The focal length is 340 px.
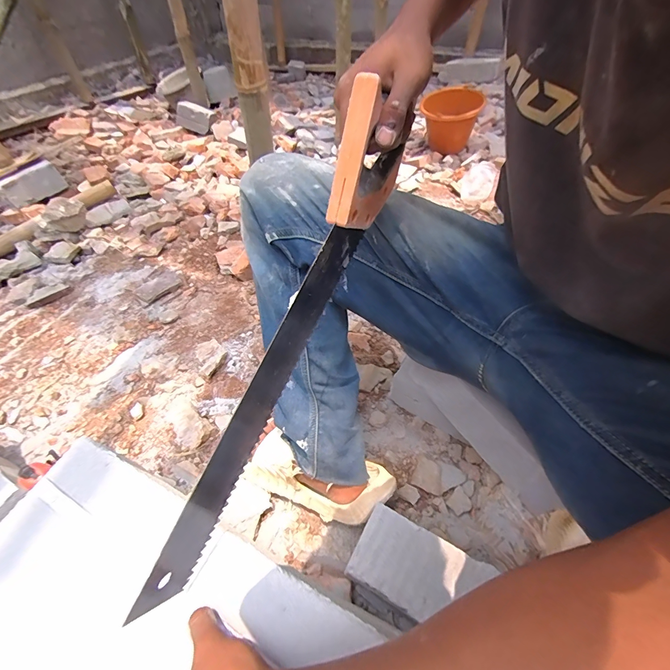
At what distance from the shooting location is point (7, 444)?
635 mm

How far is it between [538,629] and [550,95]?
0.299 m

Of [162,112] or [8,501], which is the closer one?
[8,501]

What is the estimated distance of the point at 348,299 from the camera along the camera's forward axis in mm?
440

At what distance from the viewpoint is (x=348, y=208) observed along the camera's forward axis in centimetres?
30.4

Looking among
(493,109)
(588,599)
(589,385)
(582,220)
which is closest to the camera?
(588,599)

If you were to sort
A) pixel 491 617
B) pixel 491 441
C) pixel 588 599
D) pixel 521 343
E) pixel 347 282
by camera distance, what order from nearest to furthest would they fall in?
pixel 588 599 → pixel 491 617 → pixel 521 343 → pixel 347 282 → pixel 491 441

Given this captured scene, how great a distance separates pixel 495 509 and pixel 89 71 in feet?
9.094

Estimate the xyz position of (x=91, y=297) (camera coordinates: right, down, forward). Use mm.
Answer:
(-627, -97, 885)

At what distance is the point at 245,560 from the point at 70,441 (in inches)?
19.61

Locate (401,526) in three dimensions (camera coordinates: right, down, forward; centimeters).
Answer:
(8.7, 24.9, 44.5)

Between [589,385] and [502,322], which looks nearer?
[589,385]

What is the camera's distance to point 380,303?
0.428 m

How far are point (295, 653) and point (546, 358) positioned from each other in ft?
1.053

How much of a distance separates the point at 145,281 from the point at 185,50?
1.465 m

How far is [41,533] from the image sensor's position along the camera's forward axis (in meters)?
0.358

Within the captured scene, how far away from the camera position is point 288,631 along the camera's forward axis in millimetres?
286

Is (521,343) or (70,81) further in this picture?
(70,81)

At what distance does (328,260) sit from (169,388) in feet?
1.685

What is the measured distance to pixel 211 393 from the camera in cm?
67.3

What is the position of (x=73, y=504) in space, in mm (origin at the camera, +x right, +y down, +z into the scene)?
(-280, 182, 368)

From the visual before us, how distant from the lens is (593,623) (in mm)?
141

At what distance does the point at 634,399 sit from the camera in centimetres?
23.5
